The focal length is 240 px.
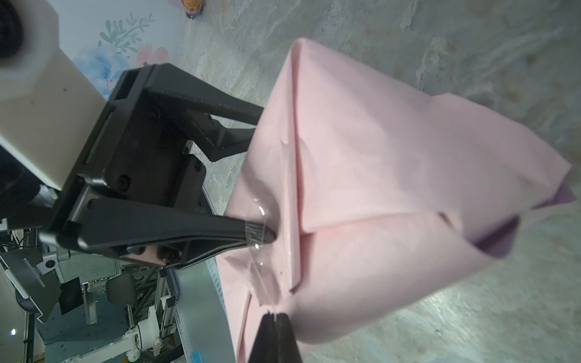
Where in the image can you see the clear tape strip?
(265, 267)

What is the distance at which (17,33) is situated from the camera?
72 millimetres

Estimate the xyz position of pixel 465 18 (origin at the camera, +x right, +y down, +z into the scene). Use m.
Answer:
(0.109, -0.095, 0.160)

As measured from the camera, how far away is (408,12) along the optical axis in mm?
184

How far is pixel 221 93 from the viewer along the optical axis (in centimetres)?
12.7

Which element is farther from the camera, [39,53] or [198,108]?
[198,108]

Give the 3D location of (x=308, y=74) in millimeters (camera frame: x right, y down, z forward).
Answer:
(5, -32, 79)

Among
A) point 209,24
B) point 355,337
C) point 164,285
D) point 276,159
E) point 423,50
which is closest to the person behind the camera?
point 276,159

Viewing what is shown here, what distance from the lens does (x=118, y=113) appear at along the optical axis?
0.120 metres

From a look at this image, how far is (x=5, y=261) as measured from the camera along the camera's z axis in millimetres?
519

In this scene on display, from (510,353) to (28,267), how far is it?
3.186ft

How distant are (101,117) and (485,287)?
0.815 ft

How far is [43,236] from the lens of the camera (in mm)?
100

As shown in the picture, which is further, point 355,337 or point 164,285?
point 164,285

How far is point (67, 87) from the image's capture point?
0.104 m

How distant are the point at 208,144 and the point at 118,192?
0.063m

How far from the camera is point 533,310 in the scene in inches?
5.61

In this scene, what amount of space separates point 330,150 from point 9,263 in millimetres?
853
